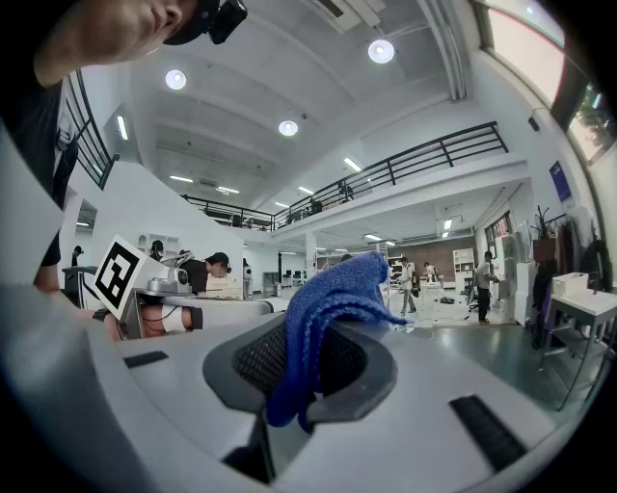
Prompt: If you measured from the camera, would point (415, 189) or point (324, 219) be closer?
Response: point (415, 189)

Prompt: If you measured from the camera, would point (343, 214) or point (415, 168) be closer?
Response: point (415, 168)

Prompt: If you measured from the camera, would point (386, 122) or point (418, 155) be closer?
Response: point (418, 155)

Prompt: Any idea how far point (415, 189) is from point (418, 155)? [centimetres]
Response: 93

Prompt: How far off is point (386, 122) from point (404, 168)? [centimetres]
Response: 163

